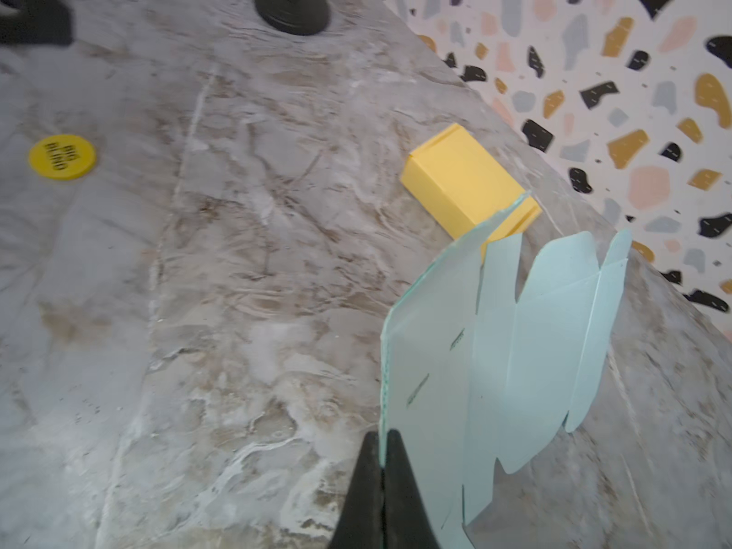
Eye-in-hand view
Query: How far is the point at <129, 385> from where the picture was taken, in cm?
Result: 25.9 cm
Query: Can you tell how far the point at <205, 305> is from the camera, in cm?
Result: 29.4 cm
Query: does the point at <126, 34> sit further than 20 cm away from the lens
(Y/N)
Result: Y
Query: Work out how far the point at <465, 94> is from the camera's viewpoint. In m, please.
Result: 0.506 m
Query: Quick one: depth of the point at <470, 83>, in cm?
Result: 54.2 cm
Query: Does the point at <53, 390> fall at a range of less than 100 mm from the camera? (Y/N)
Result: N
